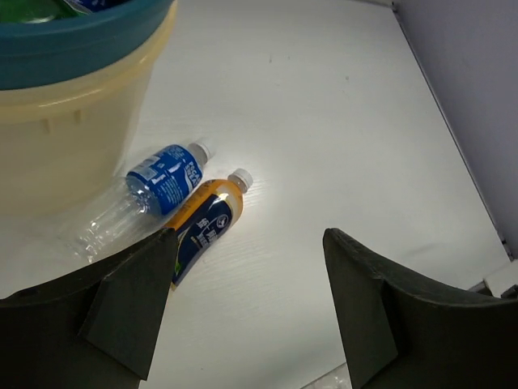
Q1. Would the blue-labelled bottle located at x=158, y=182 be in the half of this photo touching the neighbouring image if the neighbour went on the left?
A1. Yes

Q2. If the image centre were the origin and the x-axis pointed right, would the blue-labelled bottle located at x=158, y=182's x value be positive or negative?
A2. Negative

